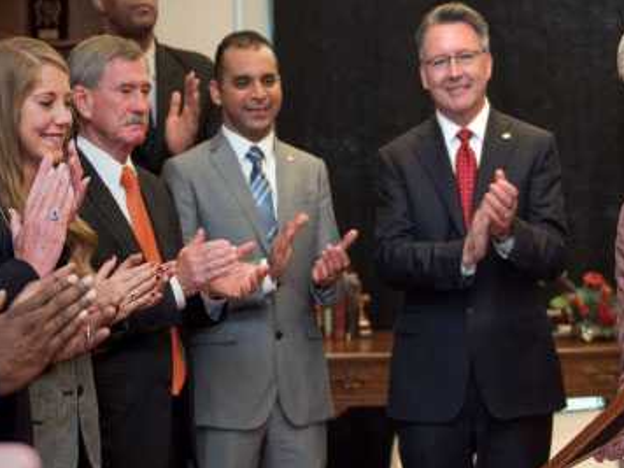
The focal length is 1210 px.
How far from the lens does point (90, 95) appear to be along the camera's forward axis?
10.2 ft

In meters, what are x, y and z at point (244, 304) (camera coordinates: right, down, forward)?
(-0.19, 0.19, 3.36)

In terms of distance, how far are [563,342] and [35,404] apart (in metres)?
3.14

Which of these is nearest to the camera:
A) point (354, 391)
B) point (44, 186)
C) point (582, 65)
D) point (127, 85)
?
point (44, 186)

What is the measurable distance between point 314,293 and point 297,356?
8.2 inches

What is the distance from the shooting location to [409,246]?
3.42 m

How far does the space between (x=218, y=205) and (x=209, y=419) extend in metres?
0.62

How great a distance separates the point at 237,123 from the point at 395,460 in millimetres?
2276

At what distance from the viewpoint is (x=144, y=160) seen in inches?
160

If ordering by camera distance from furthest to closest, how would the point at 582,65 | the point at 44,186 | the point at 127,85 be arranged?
the point at 582,65 > the point at 127,85 > the point at 44,186

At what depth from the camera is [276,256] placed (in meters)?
3.35

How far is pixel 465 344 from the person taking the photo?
11.0ft

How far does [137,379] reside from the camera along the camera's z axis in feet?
9.24

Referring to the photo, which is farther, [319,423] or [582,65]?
[582,65]

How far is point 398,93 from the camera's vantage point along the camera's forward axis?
6.44m

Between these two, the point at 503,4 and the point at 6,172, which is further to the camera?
the point at 503,4

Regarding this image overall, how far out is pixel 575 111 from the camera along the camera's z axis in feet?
21.0

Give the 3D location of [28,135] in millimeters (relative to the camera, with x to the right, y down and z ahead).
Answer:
(-627, -216, 2702)

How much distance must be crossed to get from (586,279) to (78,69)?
2.90m

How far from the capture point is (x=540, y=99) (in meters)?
6.42

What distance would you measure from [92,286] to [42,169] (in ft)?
1.05

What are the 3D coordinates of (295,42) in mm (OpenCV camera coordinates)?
(-88, -994, 6427)

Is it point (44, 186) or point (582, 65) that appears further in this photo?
point (582, 65)
